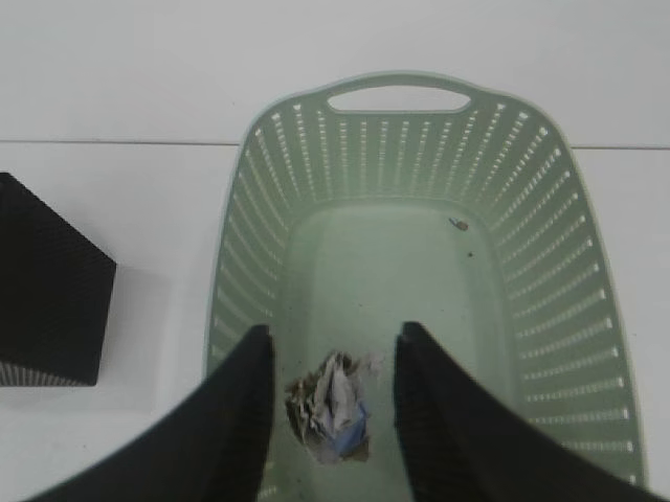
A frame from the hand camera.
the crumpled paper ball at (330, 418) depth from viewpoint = 10 in
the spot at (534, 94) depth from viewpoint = 14 in
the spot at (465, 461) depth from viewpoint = 3 in
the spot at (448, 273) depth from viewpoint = 12 in
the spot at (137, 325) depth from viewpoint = 12 in
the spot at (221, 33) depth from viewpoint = 15 in
